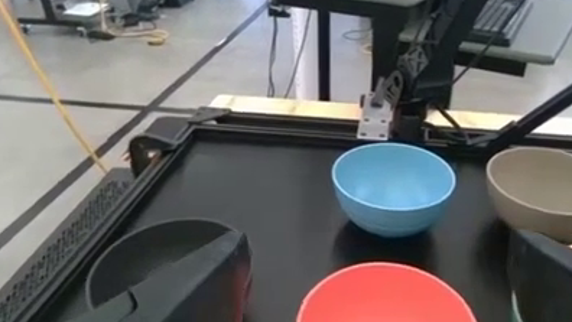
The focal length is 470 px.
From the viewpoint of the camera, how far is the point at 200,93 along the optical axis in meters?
3.26

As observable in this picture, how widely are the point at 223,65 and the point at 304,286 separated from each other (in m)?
3.33

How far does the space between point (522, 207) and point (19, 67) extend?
4.03 metres

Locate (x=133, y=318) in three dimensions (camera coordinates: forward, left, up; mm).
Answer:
(67, 21, -22)

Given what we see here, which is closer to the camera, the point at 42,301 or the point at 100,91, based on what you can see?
the point at 42,301

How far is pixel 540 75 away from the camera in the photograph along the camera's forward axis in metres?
3.38

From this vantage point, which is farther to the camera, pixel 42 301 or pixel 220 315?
pixel 42 301

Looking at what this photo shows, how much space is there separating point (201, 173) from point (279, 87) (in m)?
2.54

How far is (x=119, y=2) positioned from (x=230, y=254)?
5469 millimetres

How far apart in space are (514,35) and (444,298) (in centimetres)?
86.5

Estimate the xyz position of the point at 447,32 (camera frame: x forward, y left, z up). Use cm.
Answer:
(59.4, -21.1, 16.8)

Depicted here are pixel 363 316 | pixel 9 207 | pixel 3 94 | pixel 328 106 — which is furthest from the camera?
pixel 3 94

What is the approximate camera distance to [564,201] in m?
0.58

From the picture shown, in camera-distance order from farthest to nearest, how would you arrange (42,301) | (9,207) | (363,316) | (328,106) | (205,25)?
(205,25), (9,207), (328,106), (42,301), (363,316)

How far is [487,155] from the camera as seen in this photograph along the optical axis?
2.394 ft

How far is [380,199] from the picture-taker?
0.63m

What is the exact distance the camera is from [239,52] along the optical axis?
3958mm

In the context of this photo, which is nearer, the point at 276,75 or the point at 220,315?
the point at 220,315

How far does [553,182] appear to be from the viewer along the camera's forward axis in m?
0.59

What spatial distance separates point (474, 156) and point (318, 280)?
1.210 ft

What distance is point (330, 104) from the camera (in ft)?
3.05

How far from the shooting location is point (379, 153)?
2.081 ft

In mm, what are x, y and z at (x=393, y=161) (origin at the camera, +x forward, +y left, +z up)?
(633, -149, 0)
